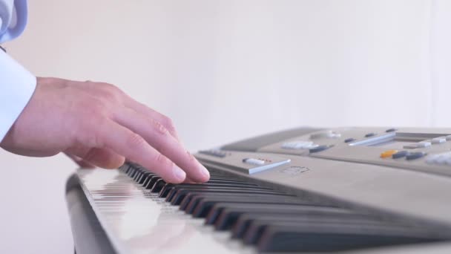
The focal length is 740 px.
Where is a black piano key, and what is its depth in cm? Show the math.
Pixel: (313, 220)
Endpoints: (234, 225), (409, 228)
Span in pixels = √((409 - 234)² + (228 - 225)²) = 175 px
True span ≈ 8.5 cm
Distance from the camera = focal length × true span / span in pixels = 740 × 8.5 / 175 = 35.9 cm
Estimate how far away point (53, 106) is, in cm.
51.2
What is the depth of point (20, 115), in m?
0.511
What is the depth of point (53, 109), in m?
0.511
